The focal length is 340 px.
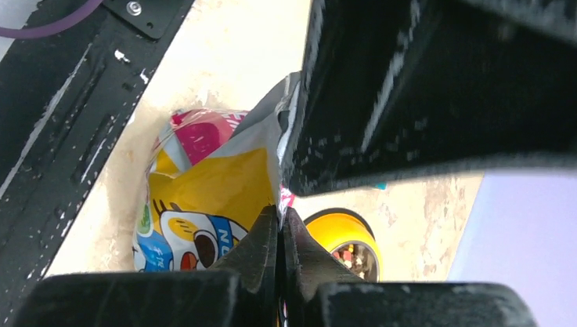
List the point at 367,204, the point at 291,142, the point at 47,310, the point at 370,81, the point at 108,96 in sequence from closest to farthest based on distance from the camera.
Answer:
the point at 47,310, the point at 370,81, the point at 291,142, the point at 108,96, the point at 367,204

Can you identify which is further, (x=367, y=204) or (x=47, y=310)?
(x=367, y=204)

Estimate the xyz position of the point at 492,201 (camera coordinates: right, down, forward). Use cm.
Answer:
(46.0, 8.5, 76.3)

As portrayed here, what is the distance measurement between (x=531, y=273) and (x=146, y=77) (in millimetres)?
751

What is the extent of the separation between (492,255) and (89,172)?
2.489 ft

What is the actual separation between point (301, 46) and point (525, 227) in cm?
59.9

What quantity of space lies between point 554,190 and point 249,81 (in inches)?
26.18

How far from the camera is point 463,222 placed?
29.25 inches

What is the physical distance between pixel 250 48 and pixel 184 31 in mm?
82

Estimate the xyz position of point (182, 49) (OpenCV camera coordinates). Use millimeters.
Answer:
(-116, -126, 375)

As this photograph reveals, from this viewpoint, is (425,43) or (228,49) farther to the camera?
(228,49)

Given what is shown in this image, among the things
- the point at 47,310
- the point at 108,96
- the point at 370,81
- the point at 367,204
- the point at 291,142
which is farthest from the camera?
the point at 367,204

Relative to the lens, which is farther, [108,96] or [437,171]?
[108,96]

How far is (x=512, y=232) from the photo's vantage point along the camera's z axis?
708 millimetres

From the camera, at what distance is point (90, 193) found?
336mm

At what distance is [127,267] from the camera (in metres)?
0.361

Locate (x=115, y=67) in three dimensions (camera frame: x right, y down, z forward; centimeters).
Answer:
(-17.2, -9.5, 33.6)

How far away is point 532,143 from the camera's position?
0.219 feet

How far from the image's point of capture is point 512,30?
0.067m

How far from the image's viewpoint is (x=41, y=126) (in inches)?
11.98

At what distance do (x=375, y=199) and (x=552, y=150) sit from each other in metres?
0.523

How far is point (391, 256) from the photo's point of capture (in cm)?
61.2

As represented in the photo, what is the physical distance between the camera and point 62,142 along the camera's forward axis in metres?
0.316
